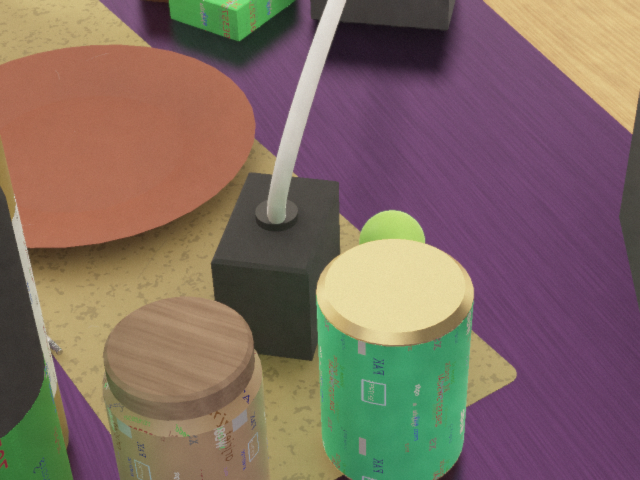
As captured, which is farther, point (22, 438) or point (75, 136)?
point (75, 136)

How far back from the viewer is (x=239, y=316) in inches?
21.56

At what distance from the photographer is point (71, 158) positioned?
0.85 m

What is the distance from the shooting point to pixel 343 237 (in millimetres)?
784

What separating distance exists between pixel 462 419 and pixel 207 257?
221 millimetres

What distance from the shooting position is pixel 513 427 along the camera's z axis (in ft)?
2.16

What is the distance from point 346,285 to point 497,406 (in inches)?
5.46

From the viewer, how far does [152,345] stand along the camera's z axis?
534 mm

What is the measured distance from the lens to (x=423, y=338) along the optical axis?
559 mm

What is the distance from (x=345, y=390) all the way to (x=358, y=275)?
0.06 meters

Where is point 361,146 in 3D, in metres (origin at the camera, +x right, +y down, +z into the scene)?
(0.029, -0.065, 0.860)

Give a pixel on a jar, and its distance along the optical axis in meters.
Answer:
(185, 394), 0.512 meters

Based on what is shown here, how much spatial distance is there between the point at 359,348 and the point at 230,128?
1.074ft

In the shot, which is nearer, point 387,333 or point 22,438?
point 22,438

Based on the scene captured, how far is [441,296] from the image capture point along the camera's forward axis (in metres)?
0.58

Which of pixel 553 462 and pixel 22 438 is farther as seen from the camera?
pixel 553 462

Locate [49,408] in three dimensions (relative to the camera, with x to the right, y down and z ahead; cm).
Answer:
(-10.6, 6.6, 48.8)

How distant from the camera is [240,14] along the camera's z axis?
96.2cm
